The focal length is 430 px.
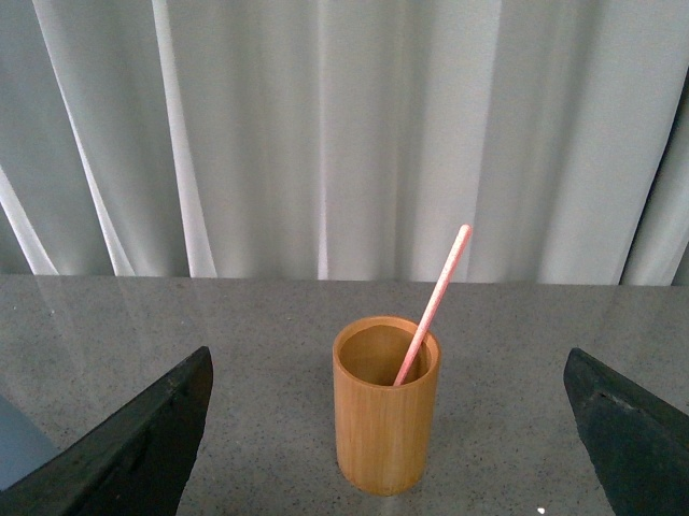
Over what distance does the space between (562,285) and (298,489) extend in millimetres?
484

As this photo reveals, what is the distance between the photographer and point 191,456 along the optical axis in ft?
0.293

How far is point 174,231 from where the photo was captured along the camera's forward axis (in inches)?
26.16

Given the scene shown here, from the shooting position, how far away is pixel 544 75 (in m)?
0.511

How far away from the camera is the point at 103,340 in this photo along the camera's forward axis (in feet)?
1.790

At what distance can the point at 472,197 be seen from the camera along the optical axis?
0.570 meters

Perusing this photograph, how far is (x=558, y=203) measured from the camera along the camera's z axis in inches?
23.44

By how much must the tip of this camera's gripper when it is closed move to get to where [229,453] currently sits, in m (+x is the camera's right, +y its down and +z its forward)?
(-0.115, 0.156, 0.298)

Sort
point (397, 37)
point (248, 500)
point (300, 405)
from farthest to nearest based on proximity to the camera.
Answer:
point (397, 37), point (300, 405), point (248, 500)

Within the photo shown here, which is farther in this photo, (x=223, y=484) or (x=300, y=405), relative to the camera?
(x=300, y=405)

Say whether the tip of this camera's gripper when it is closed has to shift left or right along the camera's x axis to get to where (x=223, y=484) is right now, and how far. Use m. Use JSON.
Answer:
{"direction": "left", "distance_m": 0.114}

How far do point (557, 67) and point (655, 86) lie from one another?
0.113 meters

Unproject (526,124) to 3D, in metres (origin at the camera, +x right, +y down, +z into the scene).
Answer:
(0.230, -0.175, 0.536)

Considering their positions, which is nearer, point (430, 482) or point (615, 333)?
point (430, 482)

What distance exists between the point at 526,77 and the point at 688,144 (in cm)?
22.9

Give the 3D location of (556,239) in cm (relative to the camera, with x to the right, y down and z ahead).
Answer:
(30.8, -3.5, 62.0)

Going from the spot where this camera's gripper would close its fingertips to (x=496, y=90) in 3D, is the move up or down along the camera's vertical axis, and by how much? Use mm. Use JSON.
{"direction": "up", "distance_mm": 225}

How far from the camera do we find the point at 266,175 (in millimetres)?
610

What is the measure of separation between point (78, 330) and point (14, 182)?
0.234 m

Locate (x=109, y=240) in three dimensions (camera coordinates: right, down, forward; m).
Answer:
(-0.354, -0.035, 0.640)

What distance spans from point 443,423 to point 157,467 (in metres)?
0.392

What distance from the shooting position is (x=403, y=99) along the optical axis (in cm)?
54.4

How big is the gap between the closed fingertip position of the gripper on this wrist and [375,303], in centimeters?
50.7

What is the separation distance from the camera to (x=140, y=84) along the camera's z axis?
552mm

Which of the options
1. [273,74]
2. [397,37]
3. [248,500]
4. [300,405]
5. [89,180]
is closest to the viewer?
[248,500]

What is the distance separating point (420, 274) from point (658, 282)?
0.349 m
